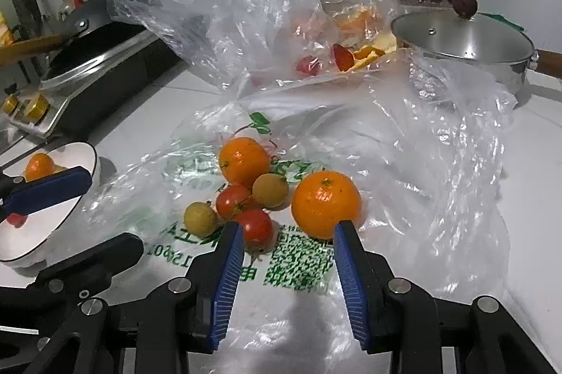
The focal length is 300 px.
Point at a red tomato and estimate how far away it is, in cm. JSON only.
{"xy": [258, 227], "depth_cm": 18.7}
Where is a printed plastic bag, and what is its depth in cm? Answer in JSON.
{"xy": [233, 2], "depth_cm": 31.8}
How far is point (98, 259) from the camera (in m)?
0.106
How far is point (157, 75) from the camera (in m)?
0.482
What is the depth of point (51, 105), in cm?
31.1
